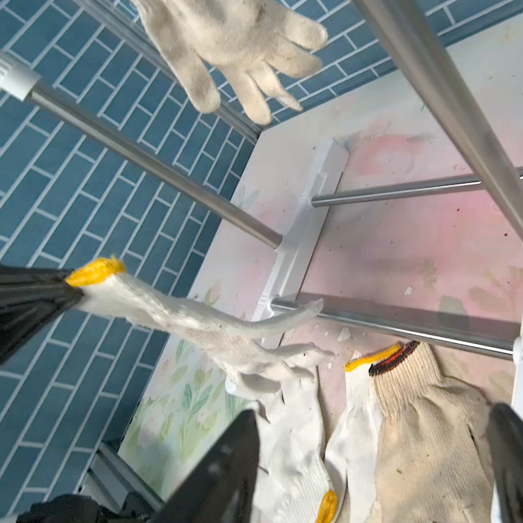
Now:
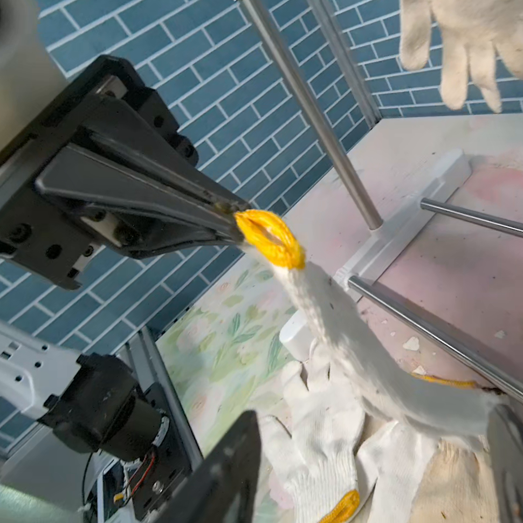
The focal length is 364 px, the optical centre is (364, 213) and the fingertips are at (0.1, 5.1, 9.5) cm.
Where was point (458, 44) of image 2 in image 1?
[239, 73]
